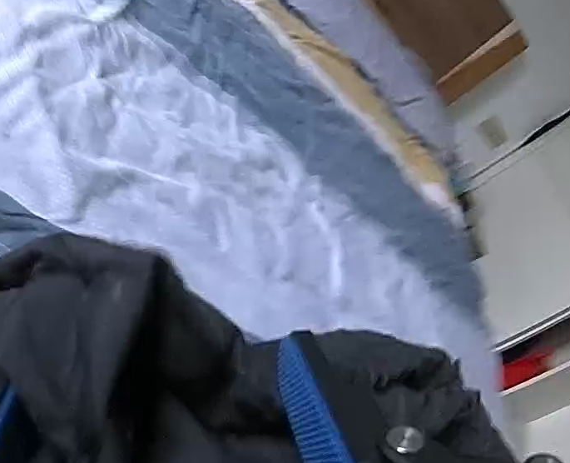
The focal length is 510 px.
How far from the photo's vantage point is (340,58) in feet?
3.847

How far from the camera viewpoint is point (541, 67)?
1.798 metres

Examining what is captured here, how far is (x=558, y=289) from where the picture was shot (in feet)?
5.598

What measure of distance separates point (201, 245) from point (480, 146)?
1.927 metres

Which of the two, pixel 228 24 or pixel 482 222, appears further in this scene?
pixel 482 222

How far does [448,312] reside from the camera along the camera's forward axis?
0.958 metres

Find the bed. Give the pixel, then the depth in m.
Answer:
(21, 37), 0.378 m

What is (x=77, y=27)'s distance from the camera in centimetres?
44.8

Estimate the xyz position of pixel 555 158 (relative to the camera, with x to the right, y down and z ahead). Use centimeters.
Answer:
(118.1, -28.5, 196.6)

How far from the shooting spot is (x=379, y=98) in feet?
4.201

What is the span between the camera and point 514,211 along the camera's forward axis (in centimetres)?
201.1

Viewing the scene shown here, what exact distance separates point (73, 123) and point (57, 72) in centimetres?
5.8

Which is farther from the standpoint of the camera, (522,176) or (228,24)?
(522,176)

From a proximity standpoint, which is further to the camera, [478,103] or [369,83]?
[478,103]

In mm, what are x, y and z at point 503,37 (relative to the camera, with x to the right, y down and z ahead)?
(819, -662, 1637)

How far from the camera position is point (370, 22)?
50.44 inches

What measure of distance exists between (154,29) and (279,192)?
24.8 cm

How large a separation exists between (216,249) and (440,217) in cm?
86.9
